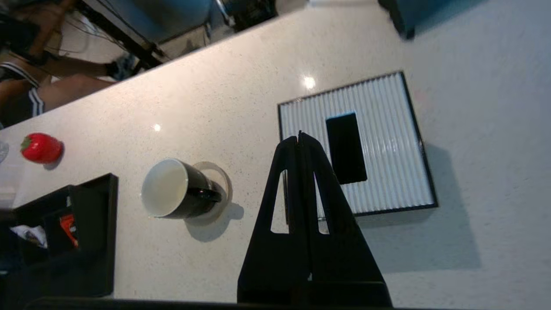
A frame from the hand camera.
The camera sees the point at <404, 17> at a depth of 42.0 cm.
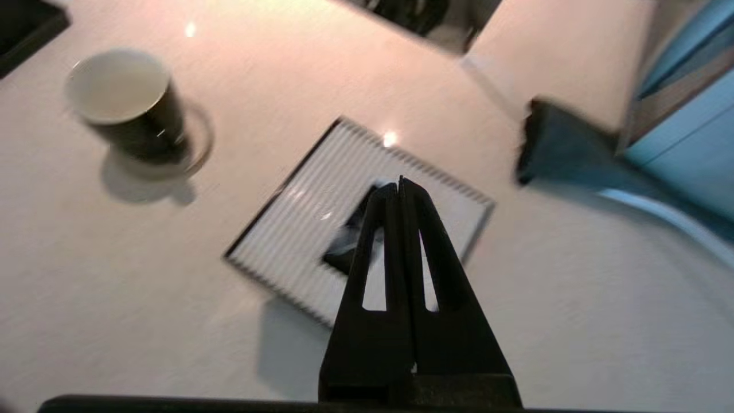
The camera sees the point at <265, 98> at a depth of 46.1 cm.
